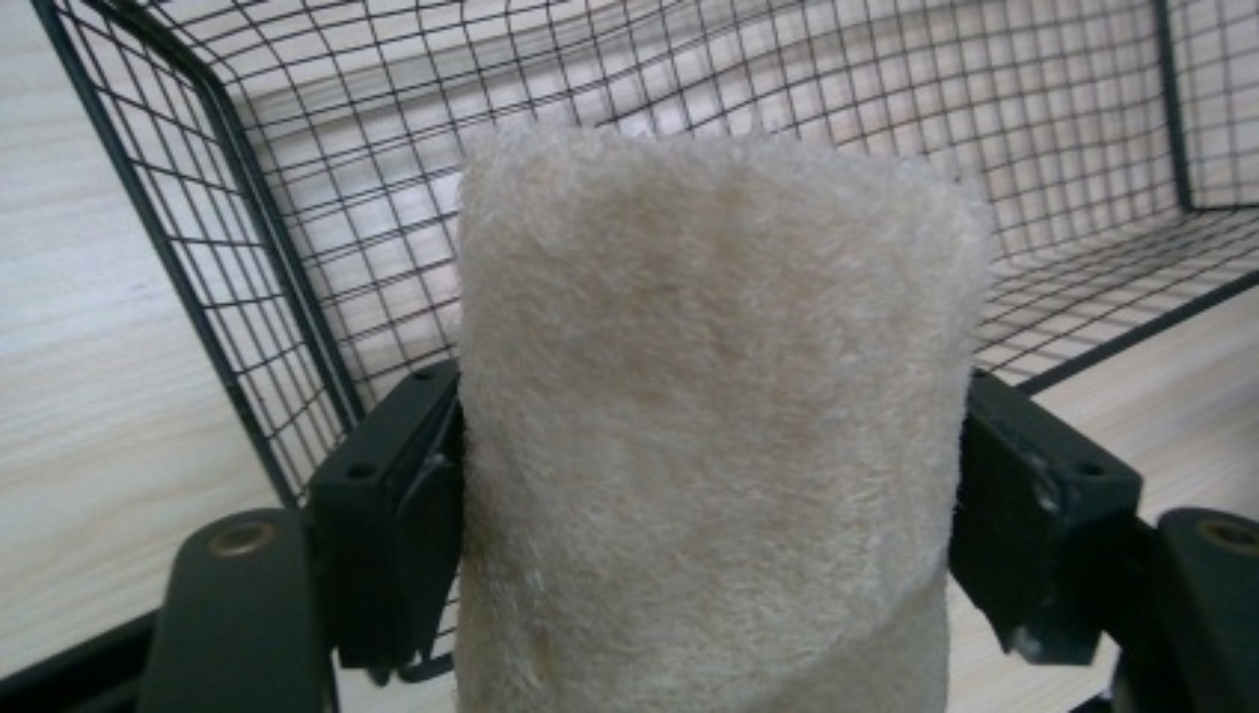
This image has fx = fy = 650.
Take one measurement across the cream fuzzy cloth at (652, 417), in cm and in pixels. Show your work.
Real span: about 5.6 cm
Edge pixels: (467, 417), (960, 417)
Apparent span = 960 - 467 = 493 px
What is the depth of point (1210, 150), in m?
0.294
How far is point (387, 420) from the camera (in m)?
0.077
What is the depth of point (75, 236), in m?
0.174
